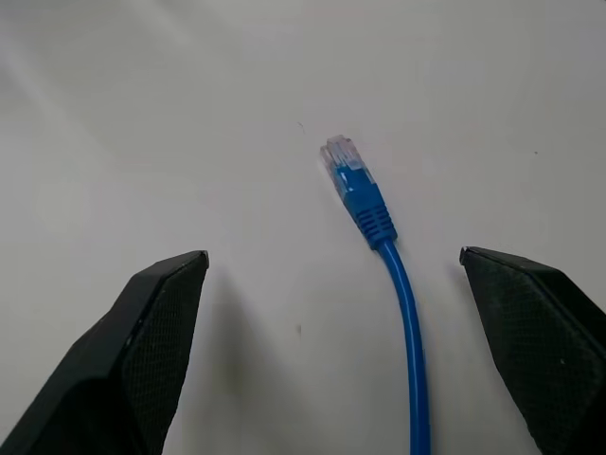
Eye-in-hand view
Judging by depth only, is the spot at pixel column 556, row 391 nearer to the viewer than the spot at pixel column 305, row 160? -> yes
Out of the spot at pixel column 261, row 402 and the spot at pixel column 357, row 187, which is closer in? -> the spot at pixel column 261, row 402
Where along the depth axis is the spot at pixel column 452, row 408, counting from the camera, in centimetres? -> 9.3 cm
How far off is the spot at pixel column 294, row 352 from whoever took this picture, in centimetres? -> 10.4 cm
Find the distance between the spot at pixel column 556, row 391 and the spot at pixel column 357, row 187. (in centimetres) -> 7.3 cm
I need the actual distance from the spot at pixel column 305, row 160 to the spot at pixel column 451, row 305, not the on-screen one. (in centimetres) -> 6.9 cm
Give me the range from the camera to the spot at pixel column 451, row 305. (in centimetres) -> 10.6 cm
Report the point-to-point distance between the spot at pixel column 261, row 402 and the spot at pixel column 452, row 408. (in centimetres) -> 4.9 cm
